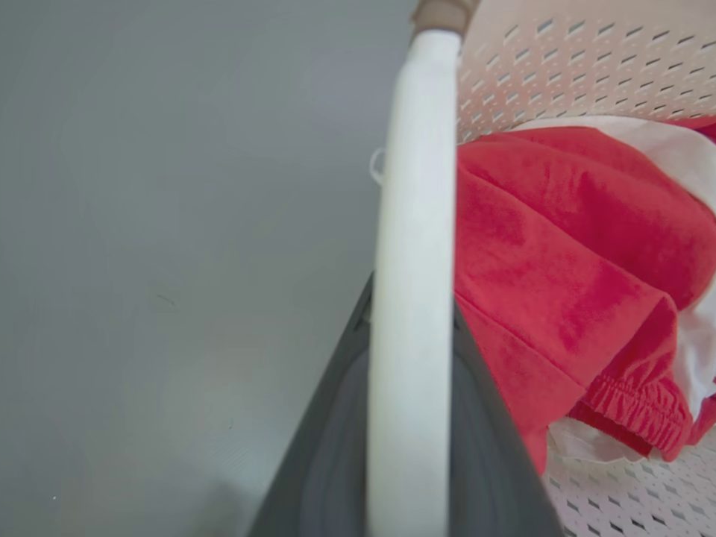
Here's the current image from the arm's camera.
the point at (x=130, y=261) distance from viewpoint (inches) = 11
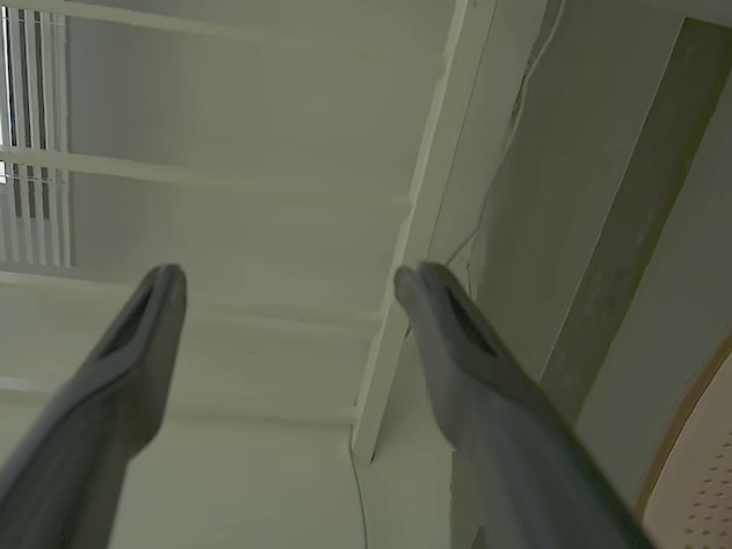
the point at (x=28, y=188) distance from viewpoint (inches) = 35
